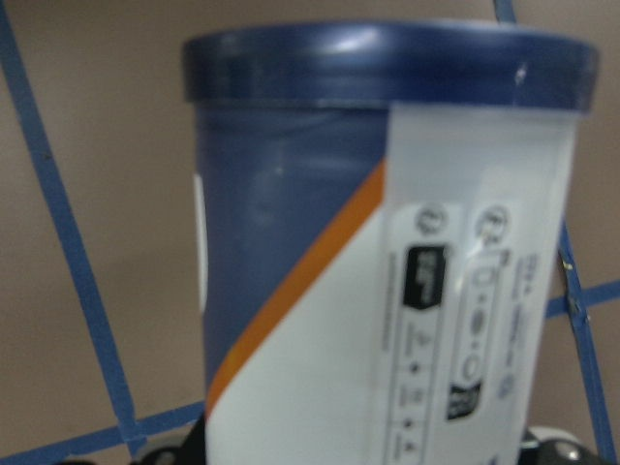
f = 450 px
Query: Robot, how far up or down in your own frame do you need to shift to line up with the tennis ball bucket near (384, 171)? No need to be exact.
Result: Up by 8 cm
